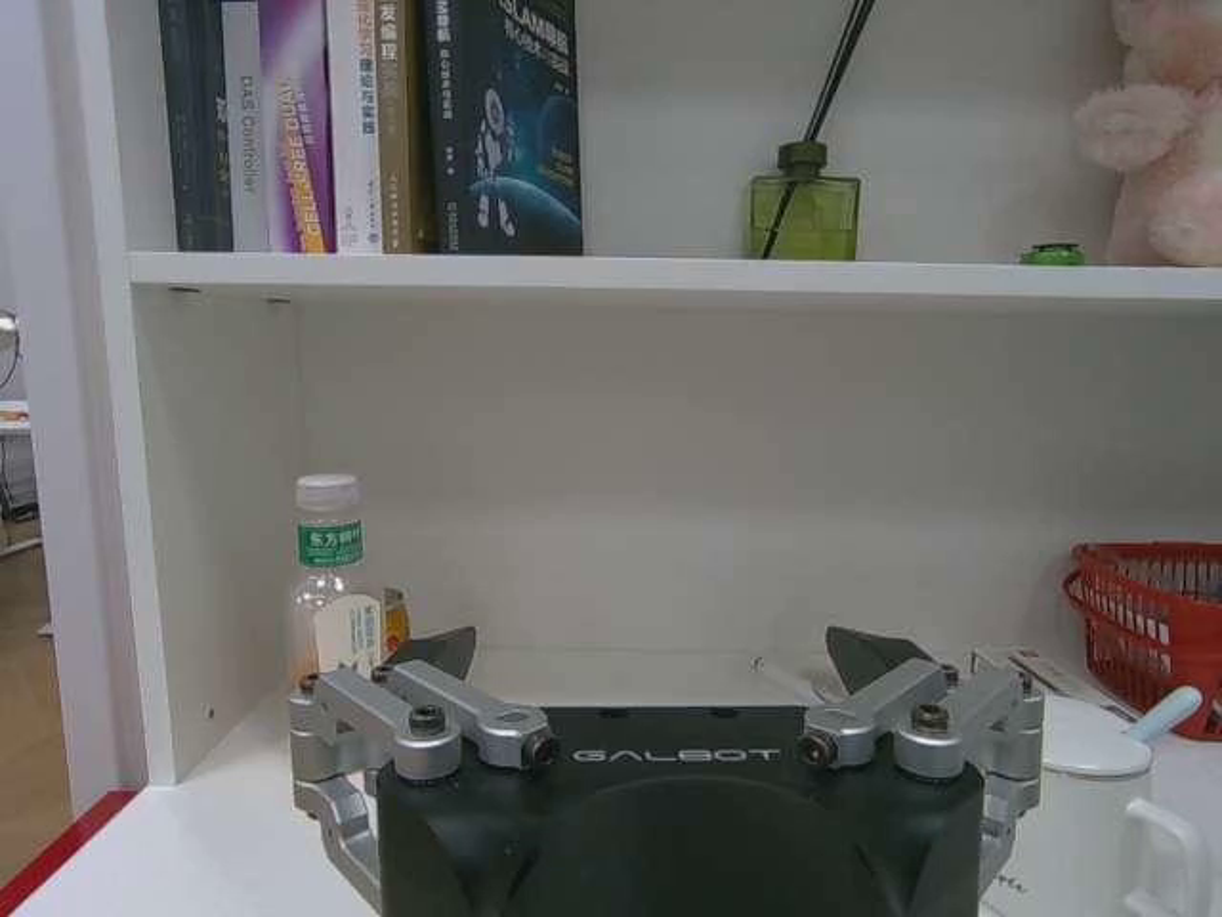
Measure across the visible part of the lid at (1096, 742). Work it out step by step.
True size ≈ 3.4 cm
Edges: (1089, 776), (1103, 710)
Size in the image = sqrt((1103 - 1089)^2 + (776 - 710)^2) = 67 px
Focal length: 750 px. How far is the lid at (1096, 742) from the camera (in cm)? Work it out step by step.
Distance from the camera = focal length * true size / size in the image = 750 * 3.4 / 67 = 38.1 cm
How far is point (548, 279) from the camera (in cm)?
42.8
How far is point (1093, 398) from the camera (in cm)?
66.7
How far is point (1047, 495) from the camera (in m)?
0.683
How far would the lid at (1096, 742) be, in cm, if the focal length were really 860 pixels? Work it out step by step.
Distance from the camera = focal length * true size / size in the image = 860 * 3.4 / 67 = 43.6 cm
